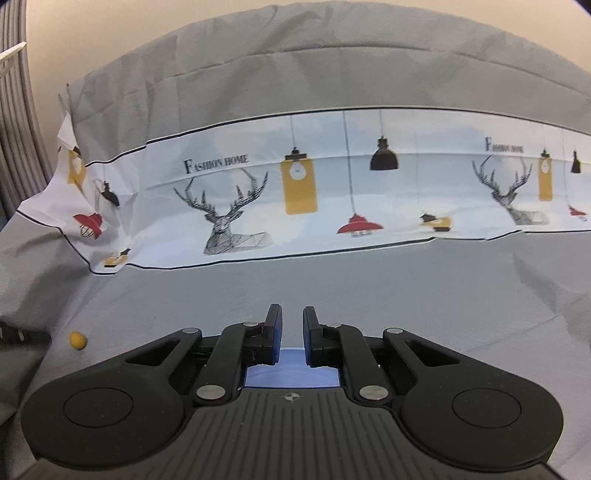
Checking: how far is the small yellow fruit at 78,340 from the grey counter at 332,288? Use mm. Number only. 384
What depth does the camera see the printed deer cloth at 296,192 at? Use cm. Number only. 53.7
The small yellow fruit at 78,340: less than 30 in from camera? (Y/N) Y
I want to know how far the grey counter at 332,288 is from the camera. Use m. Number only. 0.373
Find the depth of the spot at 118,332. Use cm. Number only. 33.3
